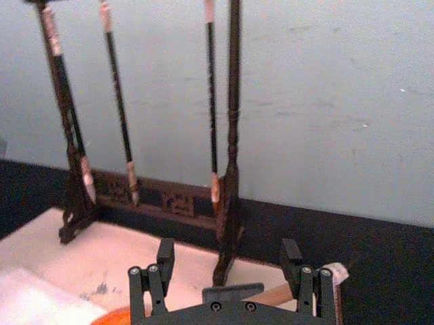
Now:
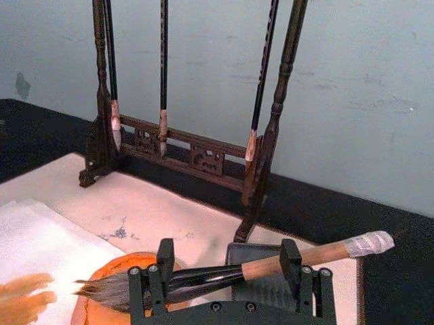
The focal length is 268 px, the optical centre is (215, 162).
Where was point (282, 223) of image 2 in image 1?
[261, 253]
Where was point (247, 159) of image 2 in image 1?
[213, 200]
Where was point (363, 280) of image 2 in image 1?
[341, 302]
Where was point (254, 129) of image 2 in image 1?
[215, 172]
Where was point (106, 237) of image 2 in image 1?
[87, 296]
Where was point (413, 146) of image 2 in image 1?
[374, 159]
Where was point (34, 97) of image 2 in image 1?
[11, 153]
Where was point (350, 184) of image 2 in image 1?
[324, 201]
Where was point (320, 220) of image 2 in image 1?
[298, 243]
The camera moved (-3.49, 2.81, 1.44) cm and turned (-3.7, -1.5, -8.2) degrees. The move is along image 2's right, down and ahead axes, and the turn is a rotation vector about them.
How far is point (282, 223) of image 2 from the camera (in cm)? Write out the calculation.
Same point in image 1: (261, 253)
Lens distortion: small
Corrected for the turn = (261, 253) rotated by (3.7, 1.5, 8.2) degrees = (255, 240)
Shift in x = 255 - 282 = -27 px
Pixels from centre = 255 - 215 = 40 px
Depth = (focal length * move right - pixels from centre * move ahead) / shift = (268 * (-3.49) - 40 * 1.44) / (-27) = (-935.32 - 57.6) / (-27) = -992.92 / (-27) = 36.8 cm
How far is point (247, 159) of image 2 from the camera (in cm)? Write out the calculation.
Same point in image 1: (213, 200)
Lens distortion: small
Corrected for the turn = (213, 200) rotated by (3.7, 1.5, 8.2) degrees = (216, 182)
Shift in x = 216 - 247 = -31 px
Pixels from centre = 216 - 215 = 1 px
Depth = (focal length * move right - pixels from centre * move ahead) / shift = (268 * (-3.49) - 1 * 1.44) / (-31) = (-935.32 - 1.44) / (-31) = -936.76 / (-31) = 30.2 cm
